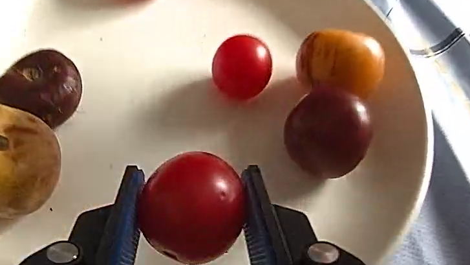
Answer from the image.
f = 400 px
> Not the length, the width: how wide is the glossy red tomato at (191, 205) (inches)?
1.2
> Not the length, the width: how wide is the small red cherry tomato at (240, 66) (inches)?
1.1
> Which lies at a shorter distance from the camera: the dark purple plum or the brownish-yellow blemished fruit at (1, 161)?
brownish-yellow blemished fruit
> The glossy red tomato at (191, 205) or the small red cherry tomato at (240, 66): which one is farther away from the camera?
small red cherry tomato
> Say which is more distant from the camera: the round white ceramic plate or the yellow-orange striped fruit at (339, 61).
yellow-orange striped fruit
